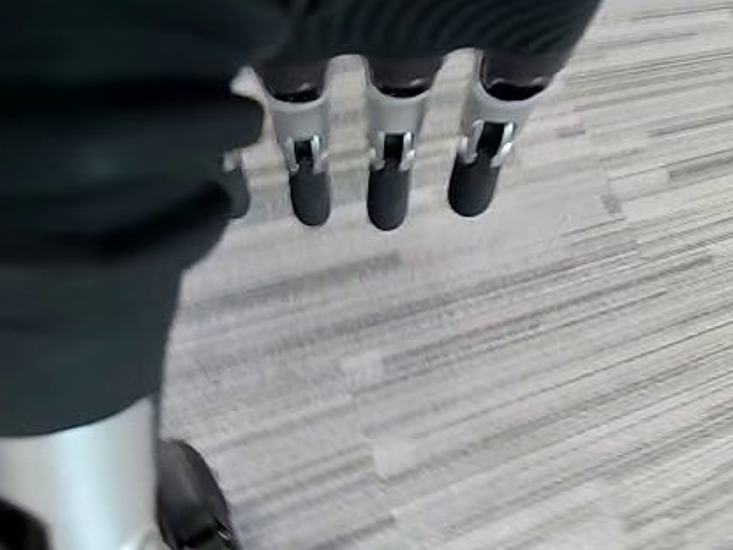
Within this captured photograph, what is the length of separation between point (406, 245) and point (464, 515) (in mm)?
318

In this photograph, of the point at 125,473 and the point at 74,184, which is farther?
the point at 125,473

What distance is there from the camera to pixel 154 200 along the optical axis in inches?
4.78

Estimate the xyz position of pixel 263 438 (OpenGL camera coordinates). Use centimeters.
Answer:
(-10.8, -17.0, -56.0)

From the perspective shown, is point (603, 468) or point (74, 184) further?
point (603, 468)

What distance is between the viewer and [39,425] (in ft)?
0.470

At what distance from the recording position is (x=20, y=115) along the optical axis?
98mm

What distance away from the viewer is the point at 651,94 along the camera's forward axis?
84.5cm

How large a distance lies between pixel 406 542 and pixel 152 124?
1.859 ft

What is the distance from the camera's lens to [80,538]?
0.547 ft

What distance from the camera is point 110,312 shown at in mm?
133

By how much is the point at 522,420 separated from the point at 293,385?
0.275 metres

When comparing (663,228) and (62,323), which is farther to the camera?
(663,228)

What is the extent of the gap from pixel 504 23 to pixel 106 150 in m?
0.073

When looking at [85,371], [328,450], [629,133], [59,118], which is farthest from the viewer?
[629,133]

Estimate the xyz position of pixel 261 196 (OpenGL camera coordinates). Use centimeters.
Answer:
(-12.0, 8.8, -64.4)

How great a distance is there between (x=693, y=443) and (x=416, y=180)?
472 mm

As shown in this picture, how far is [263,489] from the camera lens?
0.545 m

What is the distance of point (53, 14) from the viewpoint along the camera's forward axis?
0.303 ft

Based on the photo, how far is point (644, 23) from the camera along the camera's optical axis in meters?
0.883

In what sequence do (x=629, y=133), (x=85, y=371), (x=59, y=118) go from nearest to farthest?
(x=59, y=118) → (x=85, y=371) → (x=629, y=133)

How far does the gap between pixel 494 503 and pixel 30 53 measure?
62.7 centimetres

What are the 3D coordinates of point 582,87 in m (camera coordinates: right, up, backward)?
(0.290, 0.250, -0.818)
